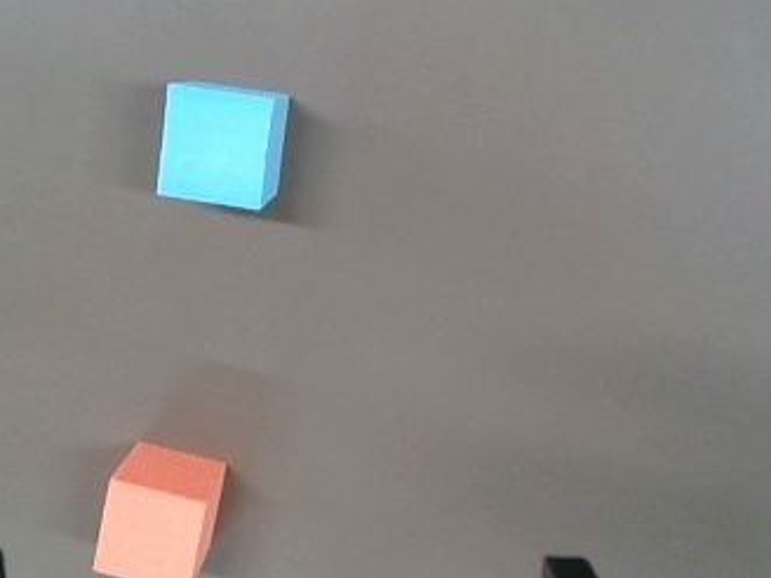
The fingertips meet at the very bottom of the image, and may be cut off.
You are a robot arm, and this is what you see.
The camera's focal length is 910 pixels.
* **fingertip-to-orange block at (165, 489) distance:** 40.2 centimetres.
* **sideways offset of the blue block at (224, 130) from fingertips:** Left by 4.9 centimetres.
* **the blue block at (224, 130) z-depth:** 48.4 centimetres.
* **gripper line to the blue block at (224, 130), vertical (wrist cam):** Up by 8.3 centimetres.
